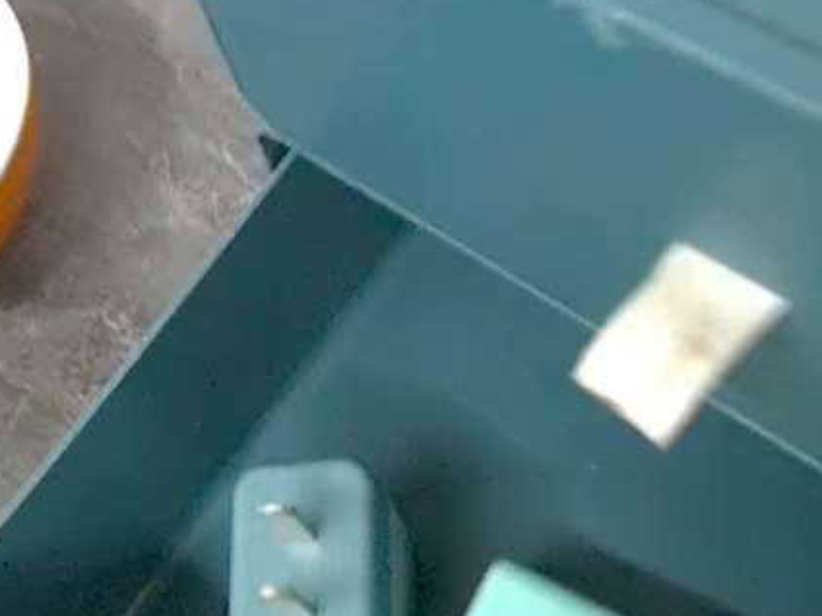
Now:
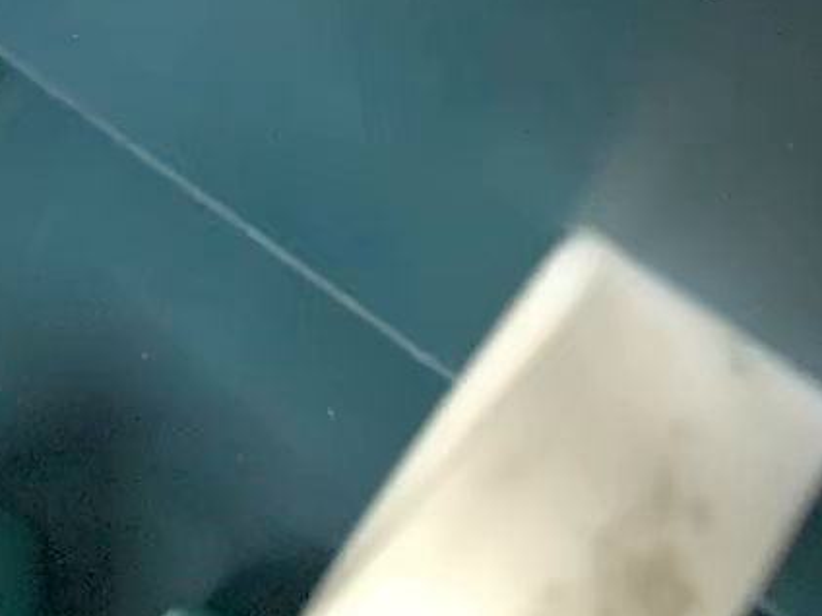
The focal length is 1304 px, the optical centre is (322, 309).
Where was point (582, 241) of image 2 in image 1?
[677, 245]
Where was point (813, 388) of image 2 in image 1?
[765, 291]
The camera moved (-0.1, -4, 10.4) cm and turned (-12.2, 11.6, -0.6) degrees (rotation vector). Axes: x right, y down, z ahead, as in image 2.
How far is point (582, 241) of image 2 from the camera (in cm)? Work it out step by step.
Match in image 1: (677, 245)
Lens distortion: small
With the camera's turn undone = (677, 245) rotated by (12.2, -11.6, 0.6) degrees = (413, -32)
Parallax in y = -32 - 241 = -273 px
Pixels from centre = -32 - 309 = -341 px
Depth = (focal length × move down - pixels from centre × move ahead) / parallax = (1304 × (-4) - (-341) × 10.4) / (-273) = (-5216 - (-3546.4)) / (-273) = -1669.6 / (-273) = 6.1 cm
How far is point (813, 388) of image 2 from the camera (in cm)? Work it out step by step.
Match in image 1: (765, 291)
Lens distortion: small
With the camera's turn undone = (765, 291) rotated by (12.2, -11.6, 0.6) degrees = (494, 18)
Parallax in y = 18 - 388 = -370 px
Pixels from centre = 18 - 309 = -291 px
Depth = (focal length × move down - pixels from centre × move ahead) / parallax = (1304 × (-4) - (-291) × 10.4) / (-370) = (-5216 - (-3026.4)) / (-370) = -2189.6 / (-370) = 5.9 cm
